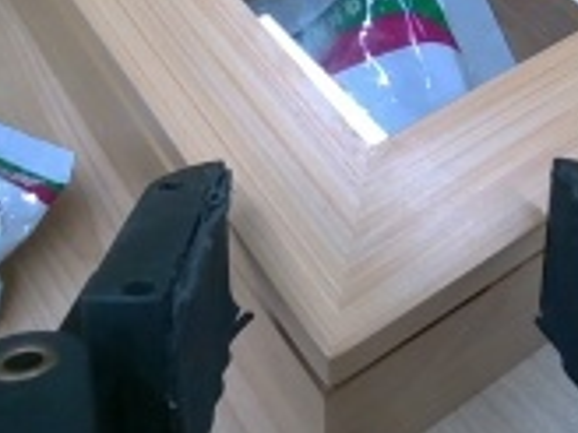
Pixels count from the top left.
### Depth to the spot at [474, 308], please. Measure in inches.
4.2 inches

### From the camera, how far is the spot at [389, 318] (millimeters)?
98 millimeters

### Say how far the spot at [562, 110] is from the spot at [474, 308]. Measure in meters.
0.033 meters

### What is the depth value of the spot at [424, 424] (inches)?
6.7 inches

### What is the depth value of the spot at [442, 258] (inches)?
4.0 inches

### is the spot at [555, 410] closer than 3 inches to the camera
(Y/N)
N

